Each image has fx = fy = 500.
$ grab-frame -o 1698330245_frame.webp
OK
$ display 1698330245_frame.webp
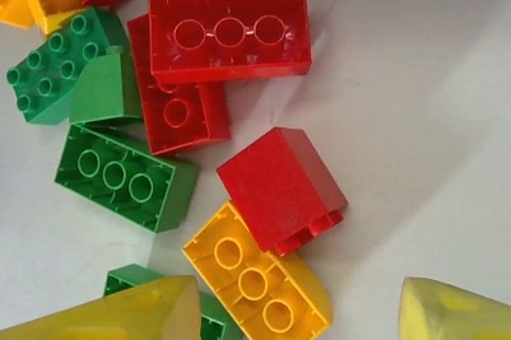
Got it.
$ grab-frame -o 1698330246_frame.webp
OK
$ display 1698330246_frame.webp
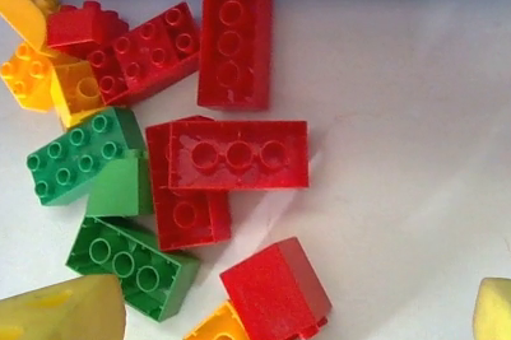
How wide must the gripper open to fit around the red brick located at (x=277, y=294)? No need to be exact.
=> 4 centimeters.
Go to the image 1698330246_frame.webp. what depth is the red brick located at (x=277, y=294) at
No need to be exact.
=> 22 centimeters.
